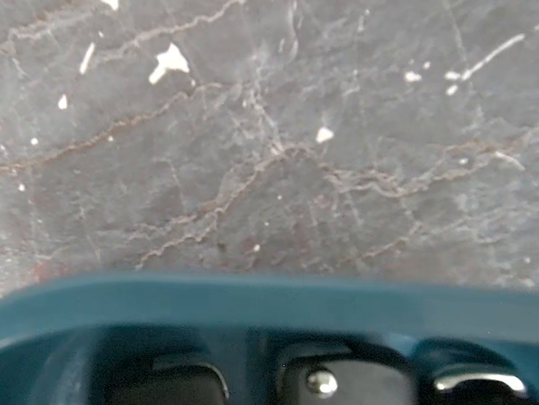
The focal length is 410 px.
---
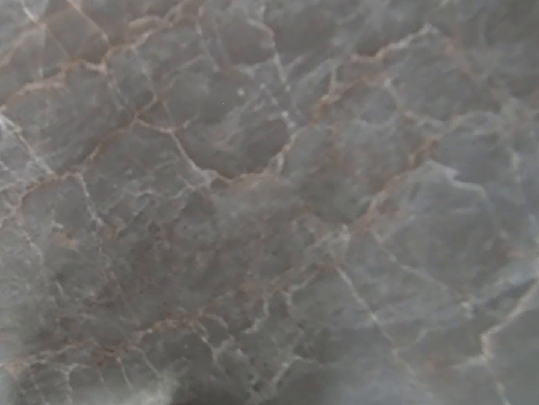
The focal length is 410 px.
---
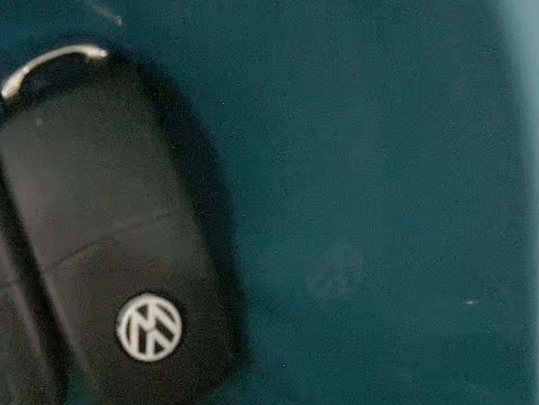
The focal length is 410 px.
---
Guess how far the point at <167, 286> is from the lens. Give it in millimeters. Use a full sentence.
From the lens, the point at <167, 286> is about 72 mm away.

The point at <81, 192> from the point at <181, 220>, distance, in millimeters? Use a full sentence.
A string stretched from the point at <81, 192> to the point at <181, 220> would measure 19 mm.

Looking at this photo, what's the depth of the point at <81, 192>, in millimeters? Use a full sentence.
From the lens, the point at <81, 192> is about 65 mm away.

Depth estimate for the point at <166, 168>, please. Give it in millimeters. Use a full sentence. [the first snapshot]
Along the camera's viewing axis, the point at <166, 168> is 111 mm out.

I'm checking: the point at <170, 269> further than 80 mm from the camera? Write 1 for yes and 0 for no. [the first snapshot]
1

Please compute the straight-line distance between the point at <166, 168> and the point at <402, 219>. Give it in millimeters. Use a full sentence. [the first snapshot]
distance from the point at <166, 168> to the point at <402, 219> is roughly 67 mm

